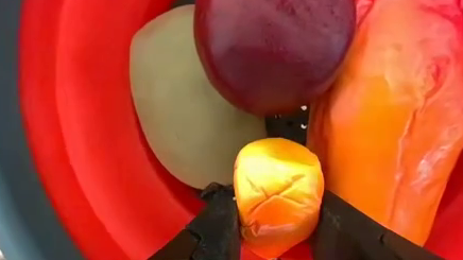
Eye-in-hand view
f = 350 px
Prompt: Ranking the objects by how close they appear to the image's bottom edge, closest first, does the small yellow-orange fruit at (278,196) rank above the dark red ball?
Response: Yes.

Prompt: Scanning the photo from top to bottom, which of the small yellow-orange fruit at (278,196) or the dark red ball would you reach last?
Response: The small yellow-orange fruit.

